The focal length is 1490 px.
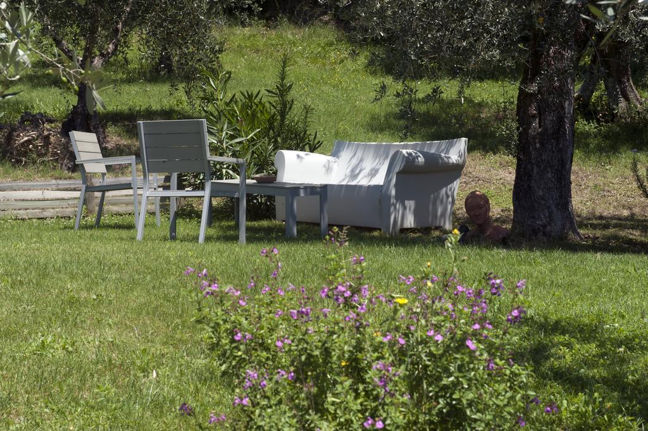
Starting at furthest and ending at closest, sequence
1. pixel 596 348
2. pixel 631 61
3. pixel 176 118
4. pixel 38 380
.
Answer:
pixel 176 118
pixel 631 61
pixel 596 348
pixel 38 380

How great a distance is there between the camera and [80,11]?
83.5ft

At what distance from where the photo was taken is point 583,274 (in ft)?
36.6

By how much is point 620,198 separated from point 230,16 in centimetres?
2960

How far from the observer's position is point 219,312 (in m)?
5.50

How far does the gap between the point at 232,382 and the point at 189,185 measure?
15240mm

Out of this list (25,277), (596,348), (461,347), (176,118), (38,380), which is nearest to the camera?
(461,347)

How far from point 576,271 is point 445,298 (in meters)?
6.21

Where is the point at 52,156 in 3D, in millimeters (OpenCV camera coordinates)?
(-5036, -1090, 27516)

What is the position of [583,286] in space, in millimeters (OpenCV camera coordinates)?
(1806, 494, 10352)

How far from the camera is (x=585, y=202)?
78.8 feet

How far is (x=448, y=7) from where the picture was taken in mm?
14219

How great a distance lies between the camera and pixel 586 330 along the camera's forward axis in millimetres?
8117

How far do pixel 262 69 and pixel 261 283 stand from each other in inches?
1320

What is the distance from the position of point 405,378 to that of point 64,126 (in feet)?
82.1

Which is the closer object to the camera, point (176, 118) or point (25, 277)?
point (25, 277)

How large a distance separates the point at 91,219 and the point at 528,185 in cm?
650

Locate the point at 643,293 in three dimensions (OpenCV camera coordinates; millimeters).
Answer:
(2145, 523, 9977)

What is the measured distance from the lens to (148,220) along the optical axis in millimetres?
20031

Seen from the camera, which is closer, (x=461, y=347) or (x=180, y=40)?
(x=461, y=347)

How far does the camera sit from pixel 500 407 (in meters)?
4.54

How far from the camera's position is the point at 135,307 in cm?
880

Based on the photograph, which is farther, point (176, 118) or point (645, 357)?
point (176, 118)
